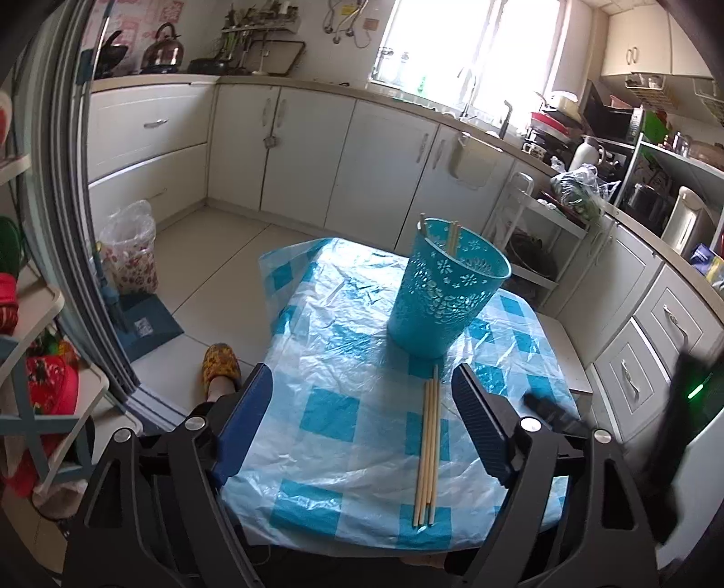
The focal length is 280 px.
camera to pixel (220, 348) longer than camera to pixel (340, 520)? Reply YES or NO.

YES

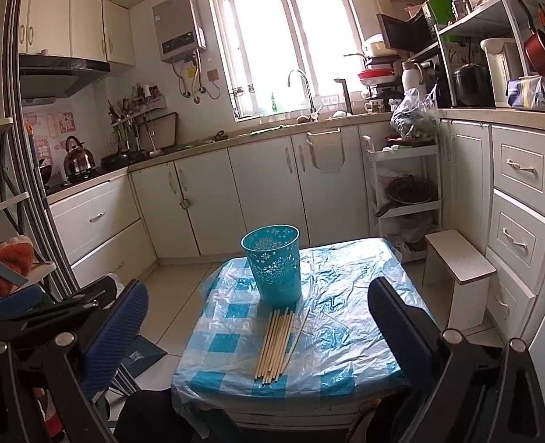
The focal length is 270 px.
camera to pixel (279, 362) longer than camera to pixel (288, 115)? Reply YES or NO.

NO

